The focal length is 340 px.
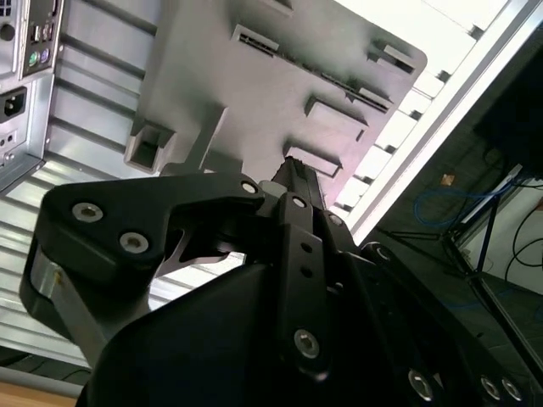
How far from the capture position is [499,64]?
29.2cm

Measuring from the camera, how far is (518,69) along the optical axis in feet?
3.52

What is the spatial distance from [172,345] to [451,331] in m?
0.08

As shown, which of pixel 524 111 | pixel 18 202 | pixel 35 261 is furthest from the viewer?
pixel 524 111

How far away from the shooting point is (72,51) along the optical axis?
0.29 metres

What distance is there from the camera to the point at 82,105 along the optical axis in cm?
31.3

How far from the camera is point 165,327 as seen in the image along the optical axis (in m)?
0.06

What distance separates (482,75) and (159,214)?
1.061 feet

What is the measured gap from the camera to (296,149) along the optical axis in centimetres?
31.9

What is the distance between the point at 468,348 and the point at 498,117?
1275 millimetres

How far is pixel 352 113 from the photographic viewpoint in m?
0.31

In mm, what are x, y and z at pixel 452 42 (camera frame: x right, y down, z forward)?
(154, -134, 282)

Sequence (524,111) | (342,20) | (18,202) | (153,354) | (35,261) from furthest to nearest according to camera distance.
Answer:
(524,111), (18,202), (342,20), (35,261), (153,354)

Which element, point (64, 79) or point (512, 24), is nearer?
point (512, 24)

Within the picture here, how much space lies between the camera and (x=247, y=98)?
303 mm

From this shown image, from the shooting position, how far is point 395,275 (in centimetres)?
11.3

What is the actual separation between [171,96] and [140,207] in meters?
0.24

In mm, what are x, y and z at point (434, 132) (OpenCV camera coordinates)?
(161, -67, 328)

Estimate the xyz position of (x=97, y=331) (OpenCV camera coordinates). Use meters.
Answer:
(-0.035, 0.027, 0.067)

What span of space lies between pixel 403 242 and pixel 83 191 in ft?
4.27

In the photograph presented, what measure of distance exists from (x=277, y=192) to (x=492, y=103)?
1.28 metres

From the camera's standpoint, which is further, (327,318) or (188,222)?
(188,222)

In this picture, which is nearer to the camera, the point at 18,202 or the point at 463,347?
the point at 463,347
